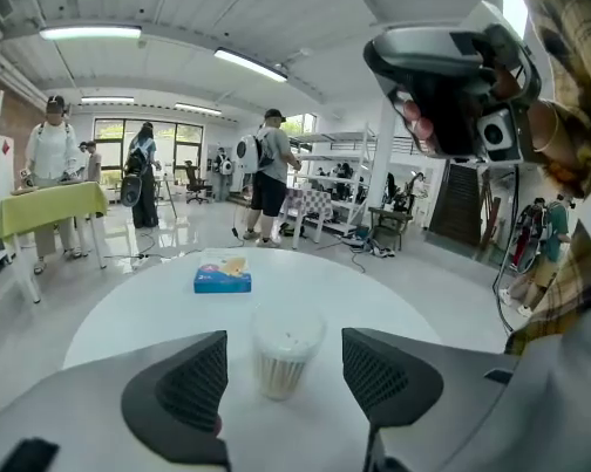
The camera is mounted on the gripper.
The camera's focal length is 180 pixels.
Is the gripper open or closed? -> It's open
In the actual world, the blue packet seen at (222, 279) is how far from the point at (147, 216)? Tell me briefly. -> They're about 9.7 ft apart.
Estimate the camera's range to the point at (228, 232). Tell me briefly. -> 8.6 ft.
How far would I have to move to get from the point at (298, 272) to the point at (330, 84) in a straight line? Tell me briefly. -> About 13.4 ft apart.
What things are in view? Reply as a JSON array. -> ["round white table", "blue box", "container of thin sticks", "gripper jaws", "people", "backpacks", "green tablecloth", "white shelves", "office chair", "windows", "ceiling lights", "cables"]
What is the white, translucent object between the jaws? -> A container of thin sticks
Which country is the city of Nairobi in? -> Kenya
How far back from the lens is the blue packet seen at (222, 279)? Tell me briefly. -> Somewhere near 0.8 ft.
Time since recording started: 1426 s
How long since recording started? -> Recording started 1426 seconds ago.
